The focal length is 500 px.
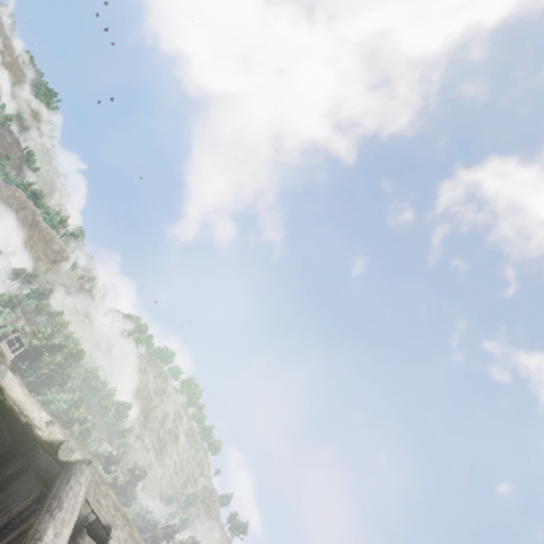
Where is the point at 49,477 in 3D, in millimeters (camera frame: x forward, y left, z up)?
(9416, 4156, -3693)

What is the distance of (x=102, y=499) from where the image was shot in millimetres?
9387

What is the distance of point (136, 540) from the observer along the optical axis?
31.5 feet

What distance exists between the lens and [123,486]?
224 ft

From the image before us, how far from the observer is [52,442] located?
924 cm

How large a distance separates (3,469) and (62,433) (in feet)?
12.9

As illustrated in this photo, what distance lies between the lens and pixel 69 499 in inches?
325

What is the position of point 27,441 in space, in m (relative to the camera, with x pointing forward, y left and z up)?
(12.85, 6.29, -4.19)

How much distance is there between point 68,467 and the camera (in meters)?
9.16

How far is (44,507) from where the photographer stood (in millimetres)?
7997

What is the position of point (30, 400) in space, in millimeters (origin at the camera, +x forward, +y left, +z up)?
(9148, 4456, -2271)

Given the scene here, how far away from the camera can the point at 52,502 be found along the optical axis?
26.5 feet

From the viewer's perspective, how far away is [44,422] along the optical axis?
921cm
